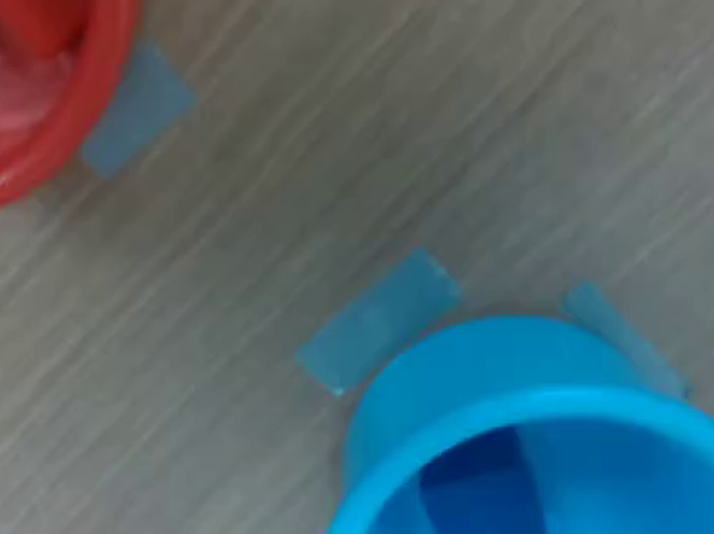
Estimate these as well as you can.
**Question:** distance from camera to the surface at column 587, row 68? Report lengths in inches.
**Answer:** 10.7

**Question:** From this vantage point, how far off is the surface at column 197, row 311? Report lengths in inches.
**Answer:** 11.2

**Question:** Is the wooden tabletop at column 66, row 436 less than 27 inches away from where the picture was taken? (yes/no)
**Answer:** yes

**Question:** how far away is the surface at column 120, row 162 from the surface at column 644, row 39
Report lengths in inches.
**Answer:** 5.0

